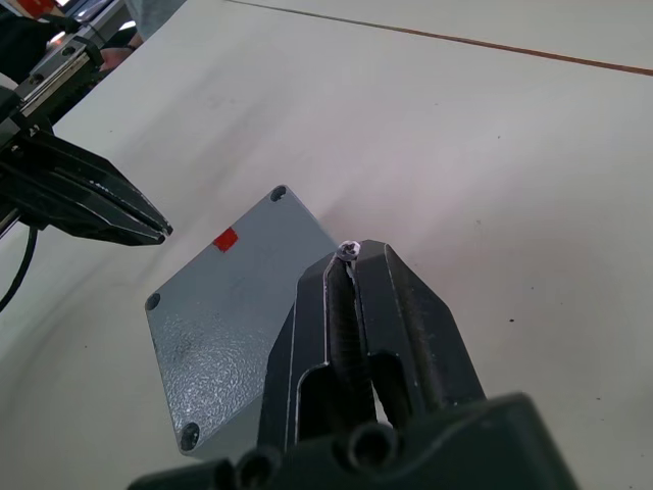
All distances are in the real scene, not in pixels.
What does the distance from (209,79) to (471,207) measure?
26.2 cm

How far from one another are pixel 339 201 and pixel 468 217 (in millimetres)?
65

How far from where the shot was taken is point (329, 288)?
0.256ft

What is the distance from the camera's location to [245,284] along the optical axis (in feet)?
0.45

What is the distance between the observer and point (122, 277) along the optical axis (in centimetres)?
26.4

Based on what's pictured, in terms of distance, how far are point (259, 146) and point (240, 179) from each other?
1.06 inches

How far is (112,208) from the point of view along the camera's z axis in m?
0.17

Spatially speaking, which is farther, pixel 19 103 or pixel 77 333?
pixel 77 333

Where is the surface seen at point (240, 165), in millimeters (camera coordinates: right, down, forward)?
(-56, -50, 259)

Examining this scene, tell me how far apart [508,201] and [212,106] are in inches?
9.30

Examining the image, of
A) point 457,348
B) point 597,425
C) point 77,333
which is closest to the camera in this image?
point 457,348

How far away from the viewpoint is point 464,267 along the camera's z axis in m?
0.17

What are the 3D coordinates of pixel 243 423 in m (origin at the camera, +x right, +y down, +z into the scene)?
(-0.024, 0.053, 0.117)

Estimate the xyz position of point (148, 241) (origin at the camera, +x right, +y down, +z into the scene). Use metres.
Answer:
(-0.076, -0.001, 0.171)

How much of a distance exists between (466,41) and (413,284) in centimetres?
25.2

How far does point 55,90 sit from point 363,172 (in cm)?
15.3

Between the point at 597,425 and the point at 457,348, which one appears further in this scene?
the point at 597,425

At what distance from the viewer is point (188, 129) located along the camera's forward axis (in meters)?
0.32

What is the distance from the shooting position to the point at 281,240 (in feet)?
0.47

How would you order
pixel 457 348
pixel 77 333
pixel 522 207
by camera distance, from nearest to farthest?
pixel 457 348, pixel 522 207, pixel 77 333

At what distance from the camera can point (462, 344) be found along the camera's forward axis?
66 mm

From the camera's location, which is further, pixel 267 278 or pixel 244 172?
pixel 244 172

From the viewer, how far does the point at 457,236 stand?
0.18 metres
